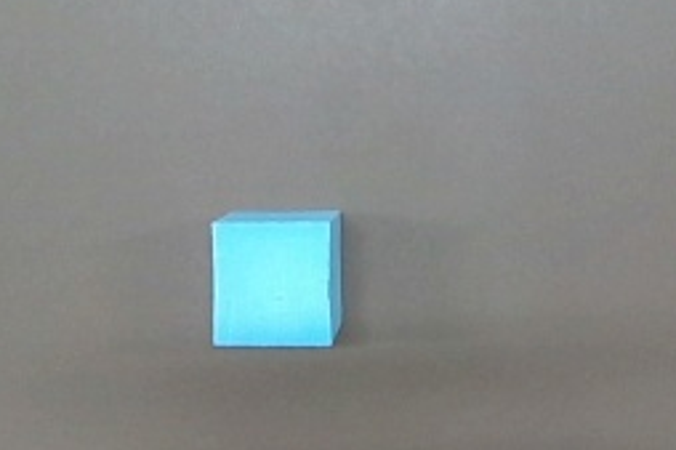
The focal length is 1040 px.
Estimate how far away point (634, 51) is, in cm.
53.1
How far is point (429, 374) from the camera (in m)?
0.566
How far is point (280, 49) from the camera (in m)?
0.539
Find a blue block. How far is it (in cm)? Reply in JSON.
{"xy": [278, 283], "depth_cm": 49.6}
